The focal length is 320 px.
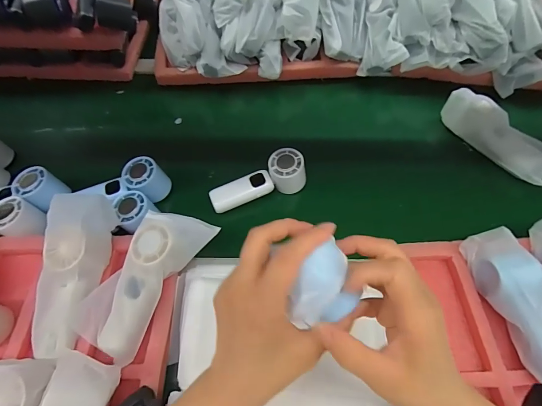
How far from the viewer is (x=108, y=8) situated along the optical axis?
0.57 meters

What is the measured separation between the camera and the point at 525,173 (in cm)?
52.2

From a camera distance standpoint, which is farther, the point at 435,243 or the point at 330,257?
the point at 435,243

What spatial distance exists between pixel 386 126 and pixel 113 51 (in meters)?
0.60

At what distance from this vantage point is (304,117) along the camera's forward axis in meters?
0.77

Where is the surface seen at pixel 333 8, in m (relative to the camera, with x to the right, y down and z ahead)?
(0.122, -0.378, 0.623)

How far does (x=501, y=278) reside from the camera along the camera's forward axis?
1.243 feet

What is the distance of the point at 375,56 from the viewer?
0.62 meters

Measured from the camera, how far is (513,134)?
20.93 inches

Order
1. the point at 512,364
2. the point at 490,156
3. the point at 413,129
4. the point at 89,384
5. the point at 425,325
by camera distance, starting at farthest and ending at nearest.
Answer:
the point at 413,129
the point at 490,156
the point at 512,364
the point at 89,384
the point at 425,325

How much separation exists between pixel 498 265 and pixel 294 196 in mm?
293

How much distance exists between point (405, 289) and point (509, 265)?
25.9 cm

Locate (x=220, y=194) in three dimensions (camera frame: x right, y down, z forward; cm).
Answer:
(-7.8, -1.3, 49.9)

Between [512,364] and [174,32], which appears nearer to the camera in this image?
[512,364]

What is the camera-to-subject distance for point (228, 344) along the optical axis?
233mm

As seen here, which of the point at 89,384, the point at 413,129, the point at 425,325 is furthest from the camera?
the point at 413,129

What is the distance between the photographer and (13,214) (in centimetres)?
45.0

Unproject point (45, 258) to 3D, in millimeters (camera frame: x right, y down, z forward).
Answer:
(-270, 66, 383)

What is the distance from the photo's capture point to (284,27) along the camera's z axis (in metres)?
0.61

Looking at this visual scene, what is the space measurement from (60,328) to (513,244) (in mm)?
565

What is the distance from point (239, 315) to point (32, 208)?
0.41m

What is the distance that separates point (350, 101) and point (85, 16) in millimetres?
548

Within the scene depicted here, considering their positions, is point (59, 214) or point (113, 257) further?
point (113, 257)
